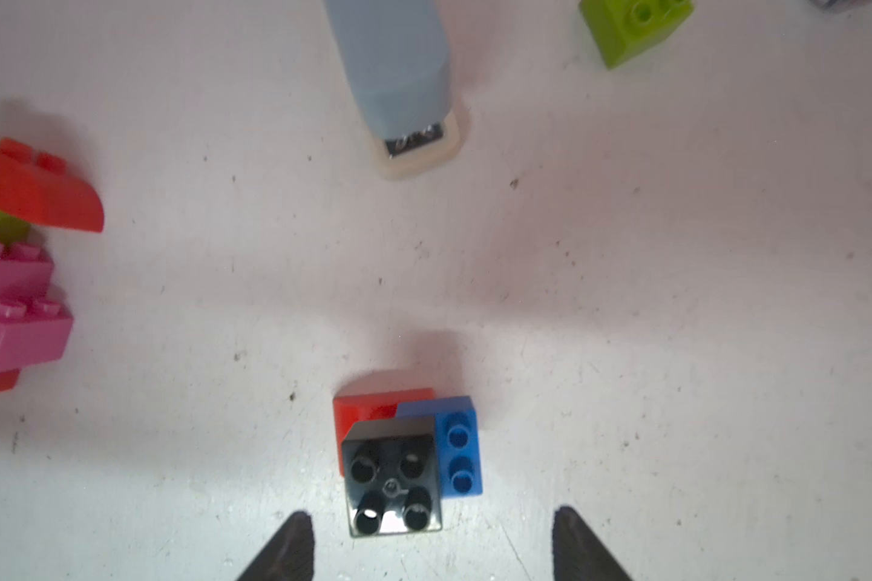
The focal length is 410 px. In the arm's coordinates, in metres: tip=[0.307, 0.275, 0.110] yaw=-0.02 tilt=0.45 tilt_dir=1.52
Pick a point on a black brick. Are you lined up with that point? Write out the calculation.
Black brick: at (391, 480)
Where the gripper would land: (439, 456)
Offset right in the image ≈ -0.016 m
Offset up in the image ≈ -0.007 m
Image right, in the arm's axes = (cos(yaw), sin(yaw)) = (cos(-0.02), sin(-0.02)) = (1.000, -0.020)
Image up, in the arm's axes = (-sin(yaw), cos(yaw)) = (0.020, 1.000)
Move = offset right × image right + offset up × image up = -0.016 × (1.000, -0.020) + (-0.007) × (0.020, 1.000) = (-0.016, -0.007) m
Goal = tip + move = (0.307, 0.275) + (-0.016, -0.007) = (0.291, 0.268) m
Length of the move = √((-0.016)² + (-0.007)²) = 0.017 m
Lined up (within 0.02 m)? 0.017 < 0.02, so yes
